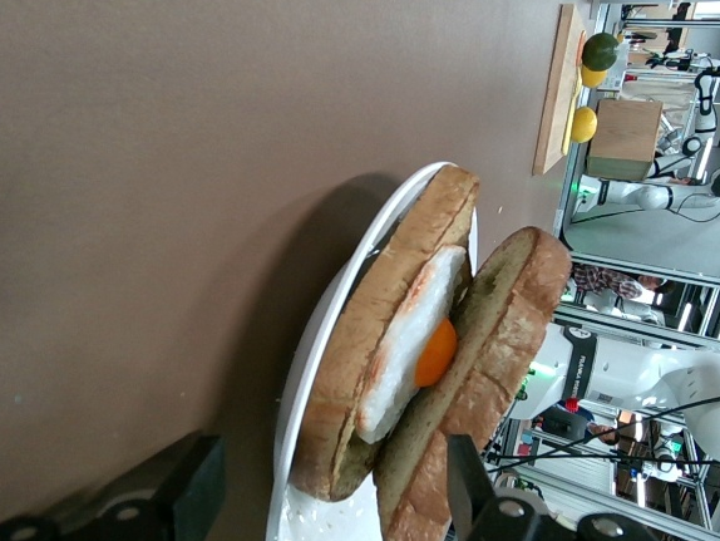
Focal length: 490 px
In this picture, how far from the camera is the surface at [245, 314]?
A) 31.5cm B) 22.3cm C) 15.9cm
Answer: C) 15.9cm
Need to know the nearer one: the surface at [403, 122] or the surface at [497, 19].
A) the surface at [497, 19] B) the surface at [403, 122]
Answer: B) the surface at [403, 122]
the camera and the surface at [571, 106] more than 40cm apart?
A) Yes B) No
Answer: A) Yes
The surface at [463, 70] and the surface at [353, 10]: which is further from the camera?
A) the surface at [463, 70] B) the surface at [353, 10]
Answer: A) the surface at [463, 70]
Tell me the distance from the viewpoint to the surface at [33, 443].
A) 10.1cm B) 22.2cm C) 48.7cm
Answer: A) 10.1cm
